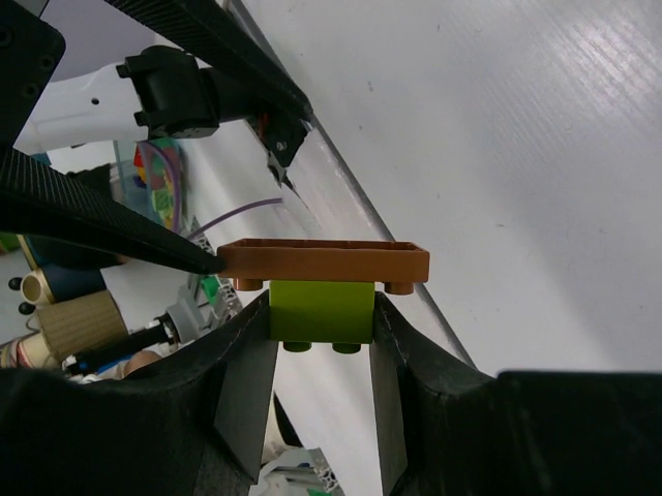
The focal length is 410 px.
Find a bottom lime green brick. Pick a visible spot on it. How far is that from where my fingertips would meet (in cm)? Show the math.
Where the fingertips would meet: pixel (324, 296), depth ≈ 14.9 cm
Bottom lime green brick: pixel (311, 310), depth ≈ 12.1 cm
Forward = object depth - fingertip depth = 12.1 - 14.9 = -2.8 cm
Right of the fingertips ≈ -0.3 cm
Down from the fingertips ≈ 0.1 cm
Straight-line distance = √(forward² + right² + down²) = √((-2.8)² + (-0.3)² + 0.1²) = 2.8 cm
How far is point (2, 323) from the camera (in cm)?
189.0
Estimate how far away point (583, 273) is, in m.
0.260
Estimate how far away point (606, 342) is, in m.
0.264
